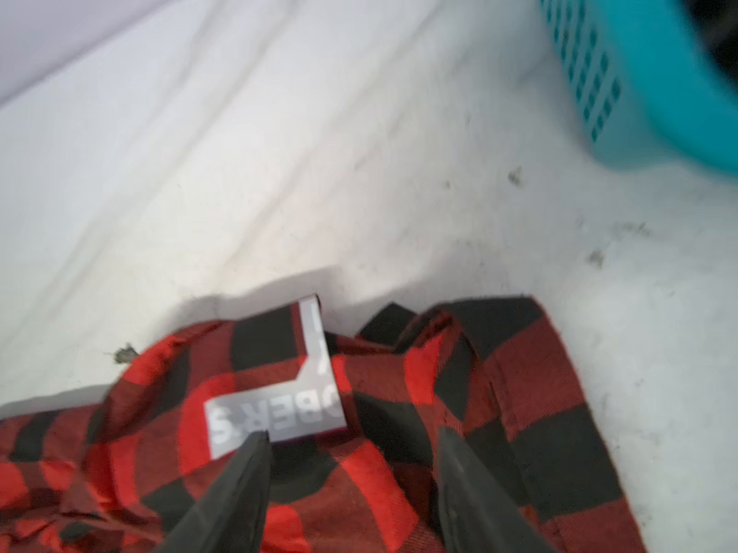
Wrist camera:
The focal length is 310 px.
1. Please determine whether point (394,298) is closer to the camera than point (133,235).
Yep.
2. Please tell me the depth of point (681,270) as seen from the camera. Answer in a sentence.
The distance between the lens and point (681,270) is 0.160 metres.
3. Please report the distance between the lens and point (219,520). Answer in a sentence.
The camera's distance to point (219,520) comes out to 0.062 metres.
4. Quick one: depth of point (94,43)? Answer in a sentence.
The depth of point (94,43) is 0.268 metres.
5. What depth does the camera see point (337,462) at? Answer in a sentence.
From where the picture was taken, point (337,462) is about 0.142 metres away.
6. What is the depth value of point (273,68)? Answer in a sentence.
In this image, the depth of point (273,68) is roughly 0.219 metres.
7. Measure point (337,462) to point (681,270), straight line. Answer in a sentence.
Measured in 3D, the distance from point (337,462) to point (681,270) is 0.185 metres.
